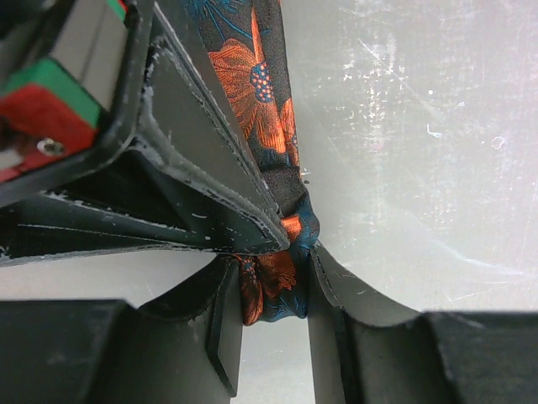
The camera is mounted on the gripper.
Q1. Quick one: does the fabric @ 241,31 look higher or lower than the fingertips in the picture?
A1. higher

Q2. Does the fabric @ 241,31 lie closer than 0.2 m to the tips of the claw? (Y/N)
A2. Y

